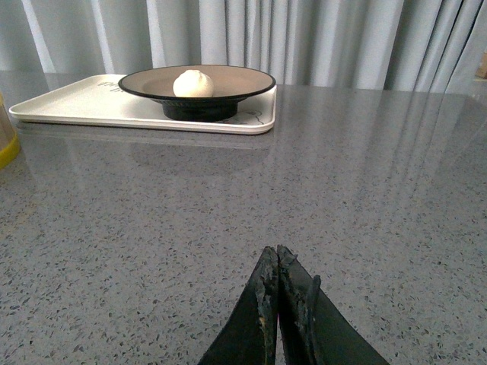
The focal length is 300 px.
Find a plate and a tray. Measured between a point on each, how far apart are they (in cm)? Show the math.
Plate: at (236, 84), depth ~ 49.9 cm
Tray: at (93, 100), depth ~ 52.6 cm
Difference across the image ~ 25.0 cm
Depth difference = 52.6 - 49.9 = 2.7 cm
Total distance = sqrt(difference across the image**2 + depth difference**2) = sqrt(25.0**2 + 2.7**2) = 25.1 cm
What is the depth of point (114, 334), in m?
0.15
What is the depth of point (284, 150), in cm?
35.6
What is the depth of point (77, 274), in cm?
18.6
